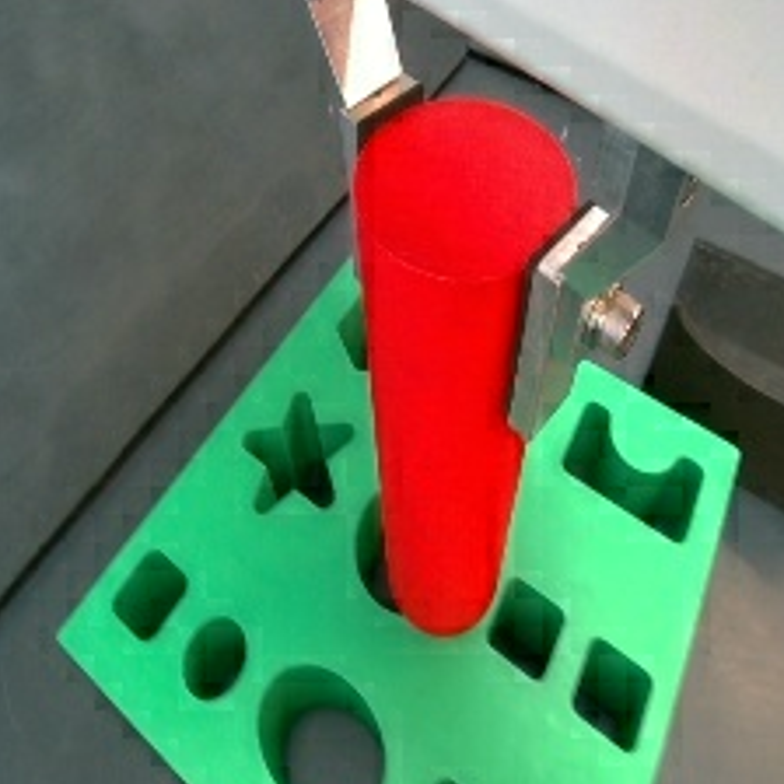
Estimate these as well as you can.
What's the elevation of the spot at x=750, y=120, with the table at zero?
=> Roughly 0.240m
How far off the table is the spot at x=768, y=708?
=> Roughly 0.000m
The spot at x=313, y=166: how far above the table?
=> Roughly 0.026m
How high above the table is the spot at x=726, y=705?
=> Roughly 0.000m
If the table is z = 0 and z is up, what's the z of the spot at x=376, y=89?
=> Roughly 0.203m
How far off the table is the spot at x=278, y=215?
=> Roughly 0.023m
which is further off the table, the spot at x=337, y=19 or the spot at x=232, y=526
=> The spot at x=337, y=19
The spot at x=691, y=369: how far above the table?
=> Roughly 0.049m
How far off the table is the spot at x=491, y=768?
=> Roughly 0.050m
